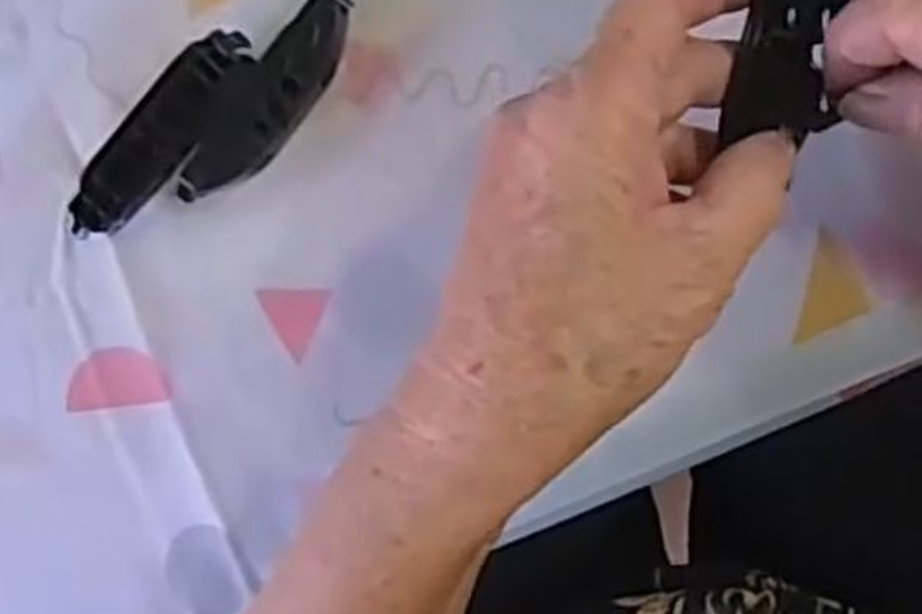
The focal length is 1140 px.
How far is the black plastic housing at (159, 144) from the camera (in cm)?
36.7
